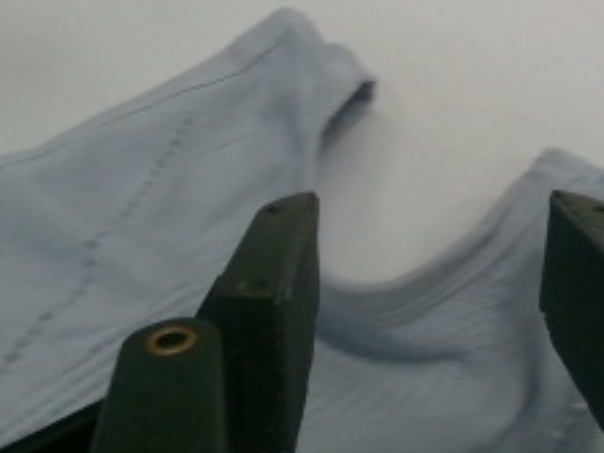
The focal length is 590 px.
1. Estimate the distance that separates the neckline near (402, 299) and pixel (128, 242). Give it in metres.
About 0.089 metres, straight-line.
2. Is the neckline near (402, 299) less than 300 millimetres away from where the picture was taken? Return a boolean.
True
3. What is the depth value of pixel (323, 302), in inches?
That's 6.8 inches.
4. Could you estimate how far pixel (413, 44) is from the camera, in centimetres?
Depth: 25.5 centimetres.
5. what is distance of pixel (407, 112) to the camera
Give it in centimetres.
The depth is 23.2 centimetres.
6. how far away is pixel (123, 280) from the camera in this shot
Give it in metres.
Close to 0.190 metres.
